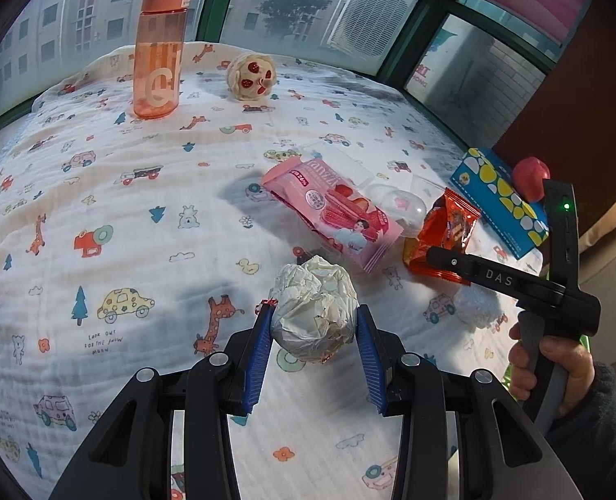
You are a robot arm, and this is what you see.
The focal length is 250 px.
**For this image, determine the depth of the surface at [522, 183].
a. 144 mm
b. 316 mm**
b.

**For this image, determine the depth of the surface at [286, 246].
a. 228 mm
b. 52 mm
c. 476 mm
d. 109 mm**
a.

**I'd like the distance from the camera to the surface at [148, 155].
a. 236 mm
b. 159 mm**
a.

**Figure out whether the surface at [500, 313] or the surface at [445, 167] is nearer the camera.
a. the surface at [445, 167]
b. the surface at [500, 313]**
b.

**Compute the norm of the vector from the surface at [500, 313] to the surface at [428, 203].
a. 97 mm
b. 140 mm
c. 68 mm
d. 200 mm**
d.

**Tell me the distance between the camera and the surface at [428, 203].
a. 219 mm
b. 352 mm**
b.

